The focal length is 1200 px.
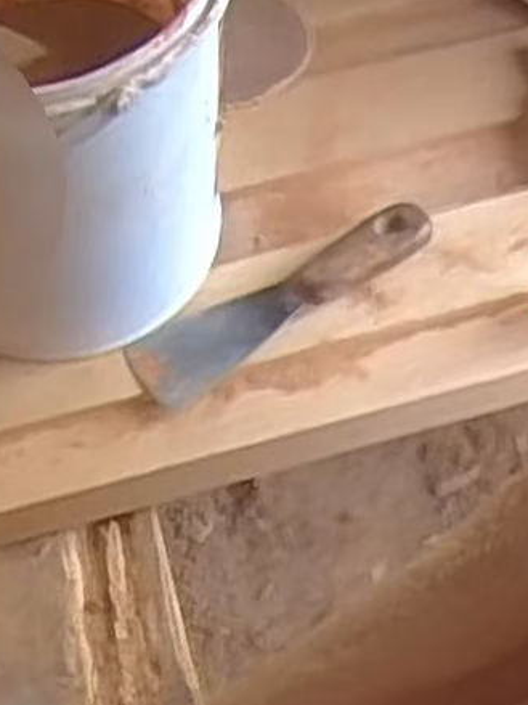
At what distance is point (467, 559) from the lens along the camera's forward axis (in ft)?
1.330

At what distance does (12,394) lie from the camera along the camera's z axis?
585 mm

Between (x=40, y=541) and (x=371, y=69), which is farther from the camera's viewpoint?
(x=371, y=69)

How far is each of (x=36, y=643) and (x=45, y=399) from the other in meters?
0.122

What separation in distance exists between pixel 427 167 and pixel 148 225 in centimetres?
20.1

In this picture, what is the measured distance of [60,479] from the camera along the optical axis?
0.570m

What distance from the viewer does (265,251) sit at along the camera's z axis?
63.7 cm

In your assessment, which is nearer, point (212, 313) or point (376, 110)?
point (212, 313)

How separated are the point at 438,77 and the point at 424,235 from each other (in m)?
0.123

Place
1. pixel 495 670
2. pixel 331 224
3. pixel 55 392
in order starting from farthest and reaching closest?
pixel 331 224
pixel 55 392
pixel 495 670

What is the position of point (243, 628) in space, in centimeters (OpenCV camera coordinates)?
(-2.4, 30.5, 132.3)

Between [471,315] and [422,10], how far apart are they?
0.679ft

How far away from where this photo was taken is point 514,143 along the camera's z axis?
2.245 ft

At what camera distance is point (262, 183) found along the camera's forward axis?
2.146 feet

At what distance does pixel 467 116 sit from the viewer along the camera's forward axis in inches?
27.01

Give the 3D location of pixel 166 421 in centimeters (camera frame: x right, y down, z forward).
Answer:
(-4.8, 3.4, 58.8)

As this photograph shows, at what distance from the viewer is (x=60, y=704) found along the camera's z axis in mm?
573

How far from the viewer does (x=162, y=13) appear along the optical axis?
59.3 cm

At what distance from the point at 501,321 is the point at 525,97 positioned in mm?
150

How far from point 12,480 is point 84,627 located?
0.086m

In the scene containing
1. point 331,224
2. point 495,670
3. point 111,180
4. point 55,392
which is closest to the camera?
point 495,670

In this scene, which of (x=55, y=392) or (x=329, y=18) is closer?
(x=55, y=392)

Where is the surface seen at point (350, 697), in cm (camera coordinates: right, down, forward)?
(2.9, 11.8, 41.2)
